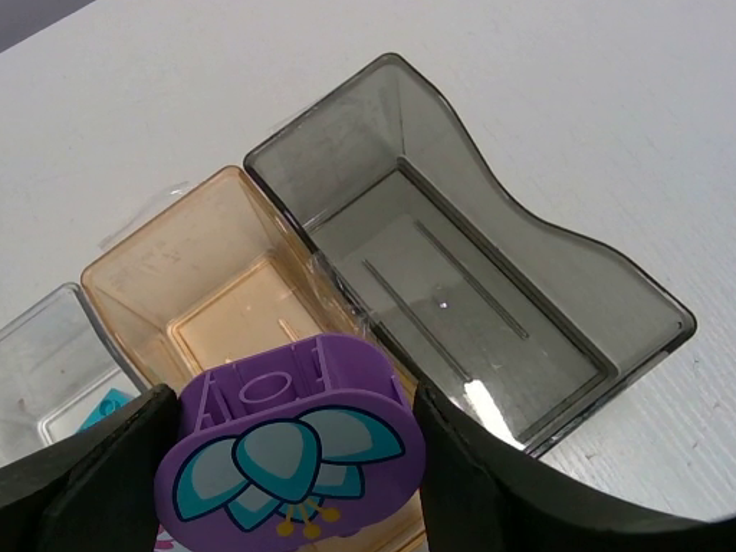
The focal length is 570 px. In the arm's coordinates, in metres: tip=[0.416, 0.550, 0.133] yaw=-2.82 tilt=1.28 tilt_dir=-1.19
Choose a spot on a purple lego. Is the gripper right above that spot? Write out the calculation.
Purple lego: pixel (298, 452)
Going straight down, the gripper lands at: (295, 400)
Gap right in the picture ≈ 0.007 m
Gap up in the picture ≈ -0.019 m
Picture right, in the arm's axes = (cos(yaw), sin(yaw)) = (cos(-2.82), sin(-2.82)) = (-0.949, -0.316)
Picture up, in the arm's axes = (-sin(yaw), cos(yaw)) = (0.316, -0.949)
Move = gap right × picture right + gap up × picture up = 0.007 × (-0.949, -0.316) + (-0.019) × (0.316, -0.949) = (-0.013, 0.016) m
Target = tip + move = (0.416, 0.550) + (-0.013, 0.016) = (0.403, 0.566) m
Distance to move = √((-0.013)² + 0.016²) = 0.021 m
Lined up (within 0.02 m)? 0.021 ≥ 0.02, so no
